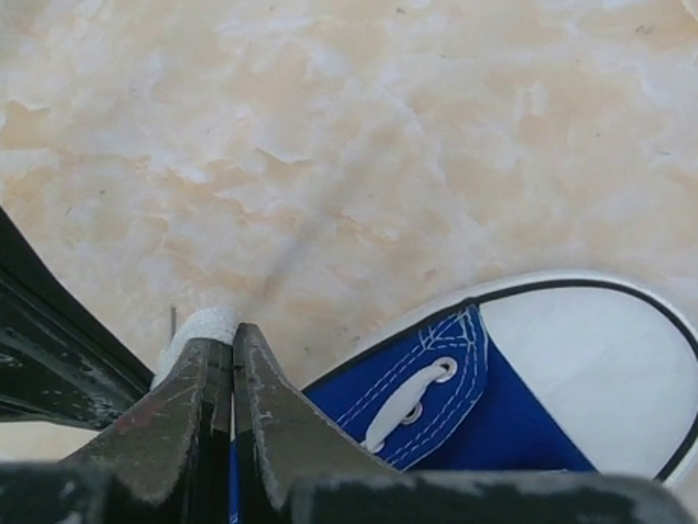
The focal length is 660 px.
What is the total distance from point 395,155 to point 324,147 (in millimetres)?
32

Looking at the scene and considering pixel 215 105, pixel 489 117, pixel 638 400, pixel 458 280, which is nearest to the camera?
pixel 638 400

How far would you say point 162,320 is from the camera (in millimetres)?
277

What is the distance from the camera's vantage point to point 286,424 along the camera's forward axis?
0.089 meters

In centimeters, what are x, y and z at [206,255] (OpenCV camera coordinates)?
(-6.3, -0.3, 28.4)

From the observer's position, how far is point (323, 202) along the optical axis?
0.283 m

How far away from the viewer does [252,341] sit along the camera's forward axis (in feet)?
0.419

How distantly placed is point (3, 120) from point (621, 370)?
31.1 centimetres

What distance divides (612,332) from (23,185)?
271 mm

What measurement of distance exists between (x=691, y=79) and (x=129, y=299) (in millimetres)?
247

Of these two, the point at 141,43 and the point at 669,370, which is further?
the point at 141,43

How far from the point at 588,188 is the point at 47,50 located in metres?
0.280

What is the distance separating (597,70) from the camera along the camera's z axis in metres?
0.283

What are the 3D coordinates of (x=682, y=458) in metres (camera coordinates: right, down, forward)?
(0.093, 0.056, 0.203)

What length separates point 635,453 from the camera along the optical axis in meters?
0.198

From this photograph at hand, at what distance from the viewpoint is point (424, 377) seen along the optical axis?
21.1 cm

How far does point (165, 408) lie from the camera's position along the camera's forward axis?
9.2cm

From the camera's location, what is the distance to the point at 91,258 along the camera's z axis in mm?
292

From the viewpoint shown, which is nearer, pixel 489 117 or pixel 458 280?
pixel 458 280

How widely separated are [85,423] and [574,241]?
18.9cm

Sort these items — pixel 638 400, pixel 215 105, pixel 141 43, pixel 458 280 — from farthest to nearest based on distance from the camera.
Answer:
pixel 141 43 > pixel 215 105 > pixel 458 280 > pixel 638 400

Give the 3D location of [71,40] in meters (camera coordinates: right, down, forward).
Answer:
(-0.151, -0.122, 0.338)
